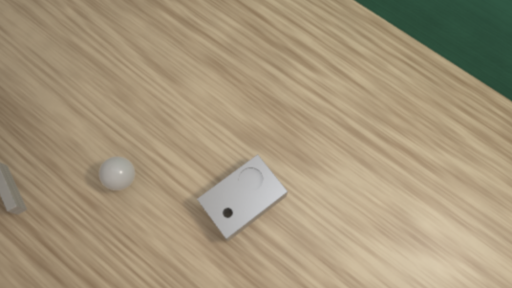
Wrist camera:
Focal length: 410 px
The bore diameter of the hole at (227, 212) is 0.012 m.
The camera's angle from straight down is 19 deg.
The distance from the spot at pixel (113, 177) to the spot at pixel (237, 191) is 0.140 m.
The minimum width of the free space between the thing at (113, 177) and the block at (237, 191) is 0.081 m.
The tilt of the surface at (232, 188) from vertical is 90 deg.
